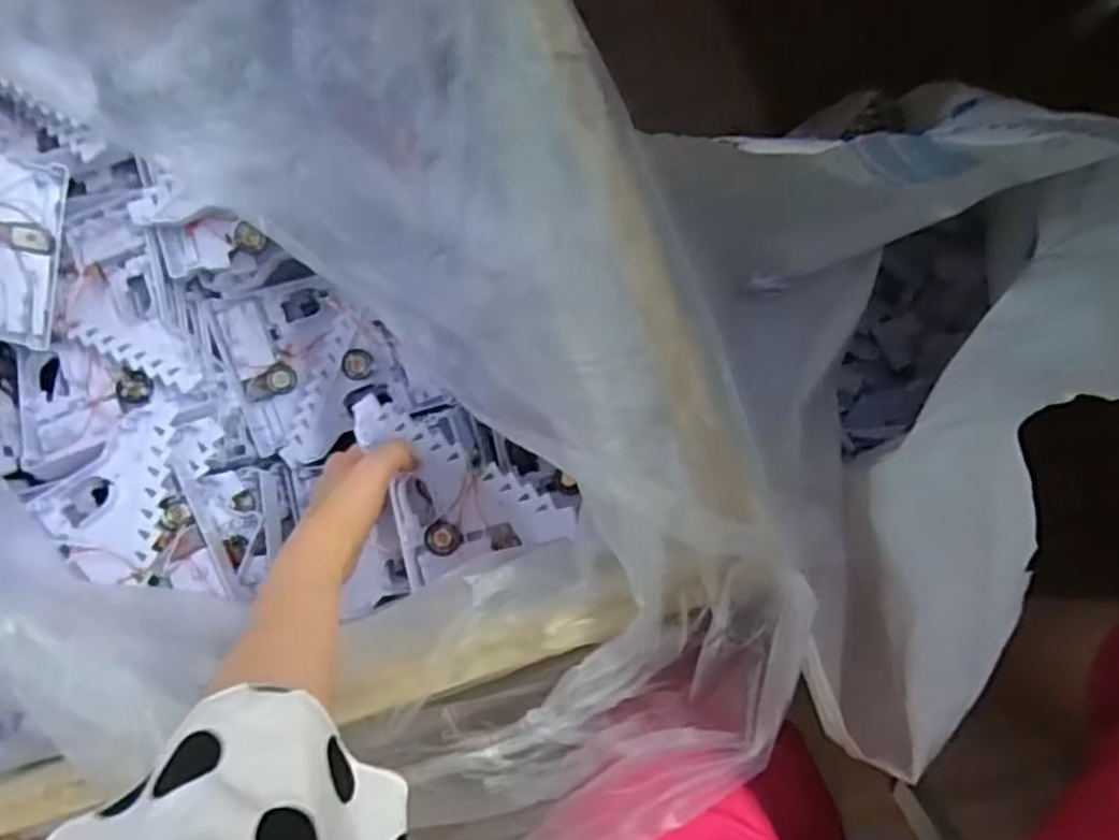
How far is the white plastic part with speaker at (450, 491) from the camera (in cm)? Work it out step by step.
Opposite edges: (368, 393), (435, 579)
Actual size ≈ 14.4 cm
Size in pixels = sqrt((435 - 368)^2 + (579 - 393)^2) = 198 px
Focal length ≈ 780 px
Depth = focal length * actual size / size in pixels = 780 * 14.4 / 198 = 56.7 cm
